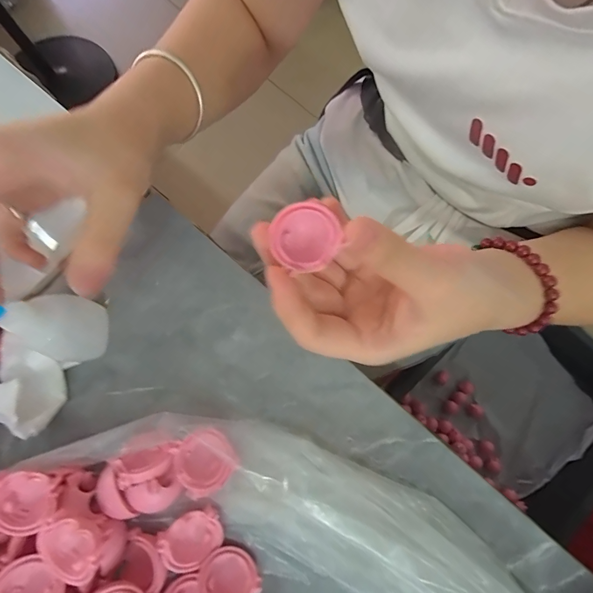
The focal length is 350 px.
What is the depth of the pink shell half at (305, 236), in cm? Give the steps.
Edge pixels: (268, 236), (343, 236)
Real size ≈ 3.3 cm
Apparent size = 343 - 268 = 75 px
Distance from the camera = focal length · real size / apparent size = 350 · 3.3 / 75 = 15.4 cm
